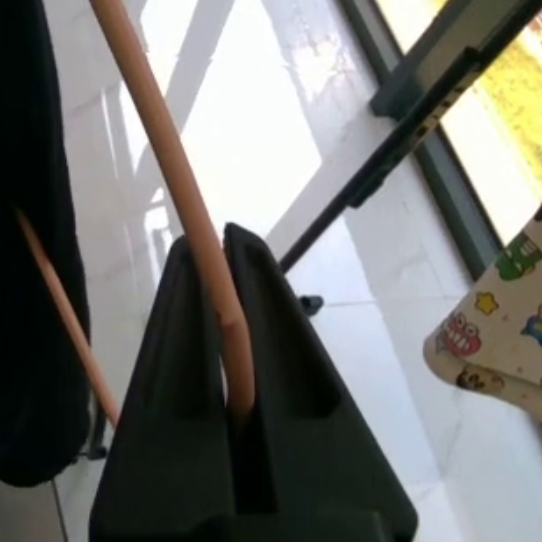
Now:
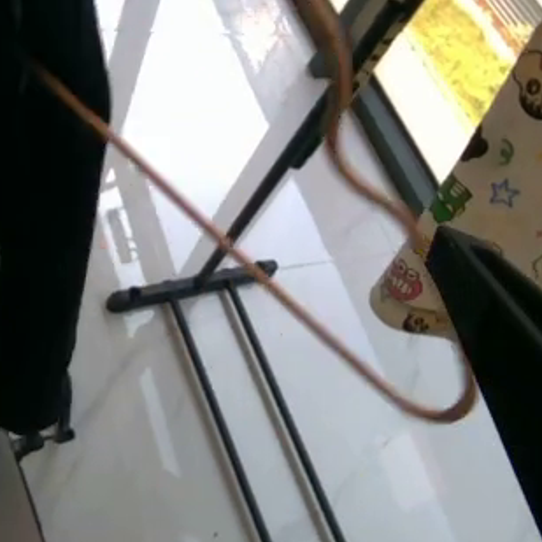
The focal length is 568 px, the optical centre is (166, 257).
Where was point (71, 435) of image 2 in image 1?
[102, 454]
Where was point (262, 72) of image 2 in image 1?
[317, 103]
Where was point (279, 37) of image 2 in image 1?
[340, 72]
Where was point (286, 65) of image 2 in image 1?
[347, 101]
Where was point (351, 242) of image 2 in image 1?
[400, 283]
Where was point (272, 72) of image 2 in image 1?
[330, 106]
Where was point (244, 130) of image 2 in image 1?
[296, 166]
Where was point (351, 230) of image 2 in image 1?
[399, 272]
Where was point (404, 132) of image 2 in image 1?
[461, 176]
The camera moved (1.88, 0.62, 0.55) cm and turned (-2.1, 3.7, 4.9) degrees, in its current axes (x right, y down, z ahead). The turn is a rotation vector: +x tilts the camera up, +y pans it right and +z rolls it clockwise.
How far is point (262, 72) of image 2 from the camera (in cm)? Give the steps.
Same point in image 1: (317, 103)
Lens distortion: small
Corrected for the turn = (317, 103) rotated by (2.1, -3.7, -4.9) degrees = (265, 72)
Parallax in x = 265 - 262 = 3 px, too small to triangulate
Depth ≈ 172.8 cm
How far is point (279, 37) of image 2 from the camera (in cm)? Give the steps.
Same point in image 1: (340, 72)
Lens distortion: small
Corrected for the turn = (340, 72) rotated by (2.1, -3.7, -4.9) degrees = (286, 39)
Parallax in x = 286 - 279 = 7 px, too small to triangulate
Depth ≈ 183.4 cm
